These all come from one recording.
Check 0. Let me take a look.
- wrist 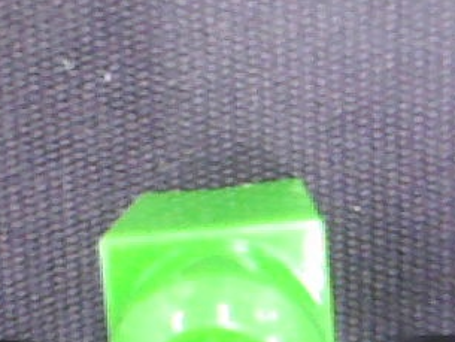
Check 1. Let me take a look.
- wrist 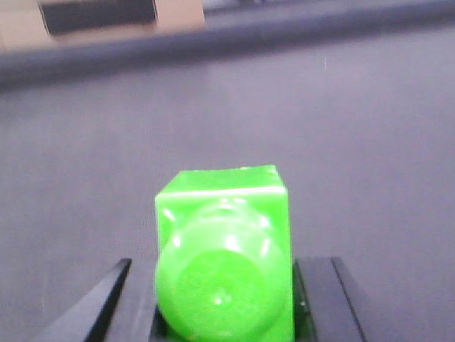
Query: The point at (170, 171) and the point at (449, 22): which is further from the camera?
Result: the point at (449, 22)
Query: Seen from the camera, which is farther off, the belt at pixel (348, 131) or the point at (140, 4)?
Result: the point at (140, 4)
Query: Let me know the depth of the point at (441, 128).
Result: approx. 733 mm
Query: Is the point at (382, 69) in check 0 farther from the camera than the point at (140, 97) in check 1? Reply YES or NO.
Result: NO
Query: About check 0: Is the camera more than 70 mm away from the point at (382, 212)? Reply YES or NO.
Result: YES
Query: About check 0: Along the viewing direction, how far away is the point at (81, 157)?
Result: approx. 124 mm
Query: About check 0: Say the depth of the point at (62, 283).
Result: approx. 127 mm
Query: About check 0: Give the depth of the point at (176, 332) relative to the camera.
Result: approx. 82 mm
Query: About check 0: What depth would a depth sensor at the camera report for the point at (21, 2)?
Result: approx. 121 mm
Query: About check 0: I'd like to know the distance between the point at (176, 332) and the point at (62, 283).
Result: approx. 51 mm
